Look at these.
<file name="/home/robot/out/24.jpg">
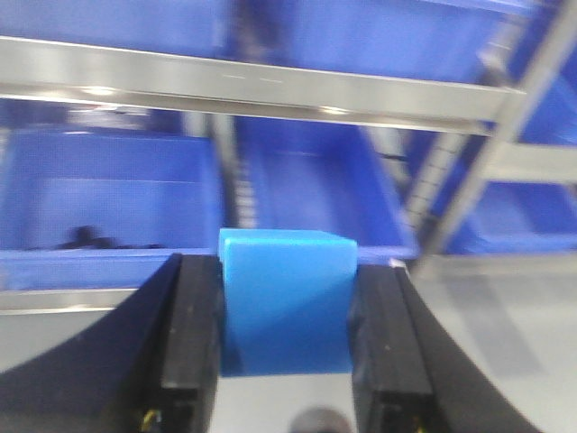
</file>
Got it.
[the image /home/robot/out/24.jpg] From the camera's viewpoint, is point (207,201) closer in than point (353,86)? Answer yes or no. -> No
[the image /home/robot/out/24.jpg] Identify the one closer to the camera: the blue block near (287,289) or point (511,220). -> blue block near (287,289)
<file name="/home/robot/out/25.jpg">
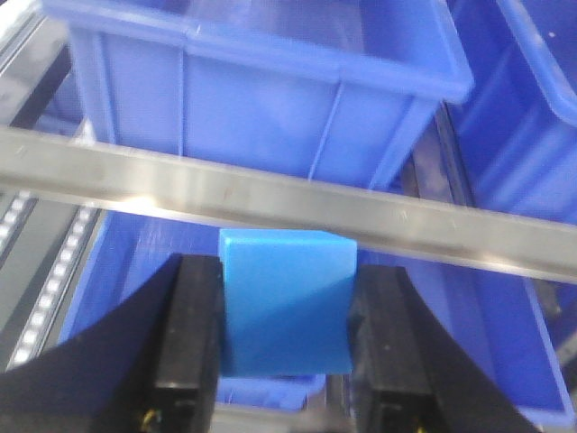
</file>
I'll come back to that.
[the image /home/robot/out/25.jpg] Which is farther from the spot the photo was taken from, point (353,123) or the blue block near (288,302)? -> point (353,123)
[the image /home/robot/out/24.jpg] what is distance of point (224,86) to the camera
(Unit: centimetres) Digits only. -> 68.4
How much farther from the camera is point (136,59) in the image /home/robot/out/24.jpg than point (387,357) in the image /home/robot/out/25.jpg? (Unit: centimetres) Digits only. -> 53.2
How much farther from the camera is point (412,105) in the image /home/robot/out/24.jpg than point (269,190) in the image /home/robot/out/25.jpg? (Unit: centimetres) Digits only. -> 31.6
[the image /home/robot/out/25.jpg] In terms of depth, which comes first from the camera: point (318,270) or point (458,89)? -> point (318,270)
